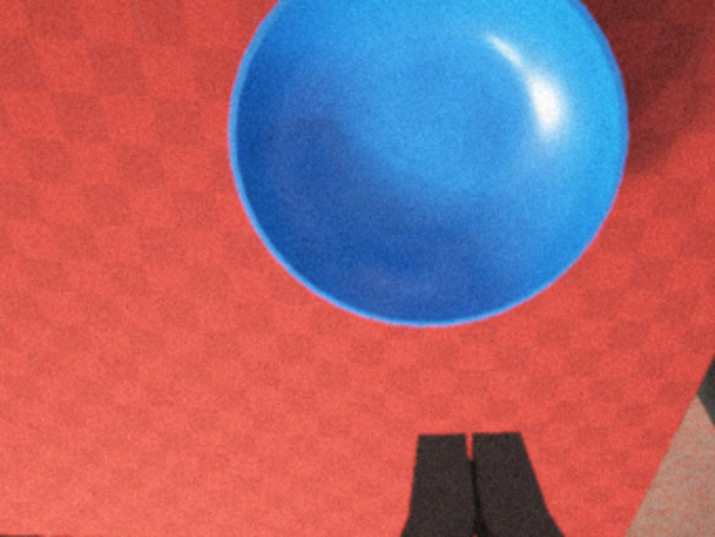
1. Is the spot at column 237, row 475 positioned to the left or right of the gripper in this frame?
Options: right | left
left
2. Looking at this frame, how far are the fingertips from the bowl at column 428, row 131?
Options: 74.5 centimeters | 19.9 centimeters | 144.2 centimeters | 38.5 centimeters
19.9 centimeters
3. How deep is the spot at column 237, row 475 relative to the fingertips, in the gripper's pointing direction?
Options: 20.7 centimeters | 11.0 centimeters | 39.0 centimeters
20.7 centimeters
